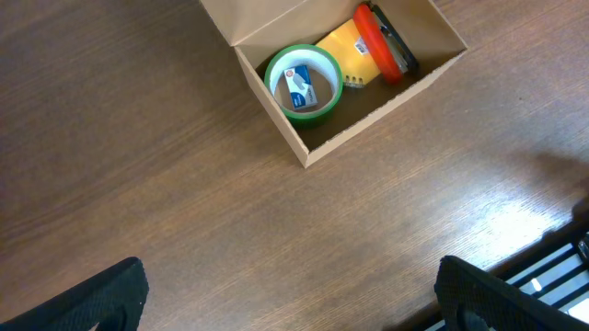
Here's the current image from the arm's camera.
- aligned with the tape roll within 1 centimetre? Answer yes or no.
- No.
